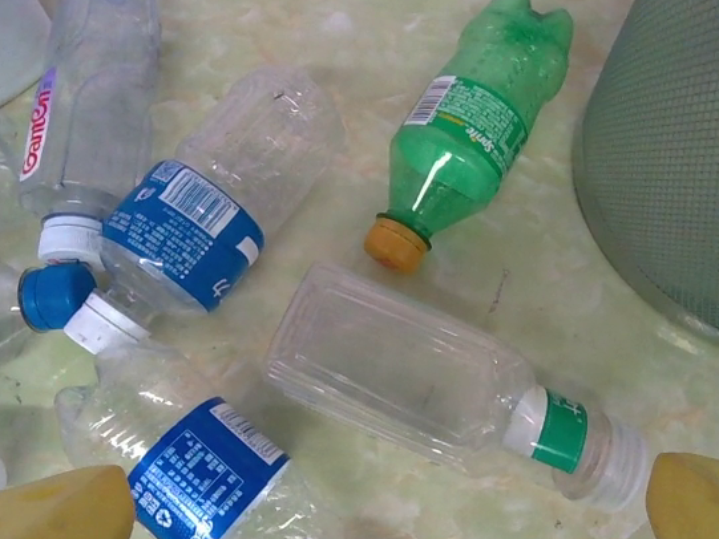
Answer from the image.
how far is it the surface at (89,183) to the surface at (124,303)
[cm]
about 6.2 cm
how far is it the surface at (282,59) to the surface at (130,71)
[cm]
about 9.2 cm
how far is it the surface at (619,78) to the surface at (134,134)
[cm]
about 24.5 cm
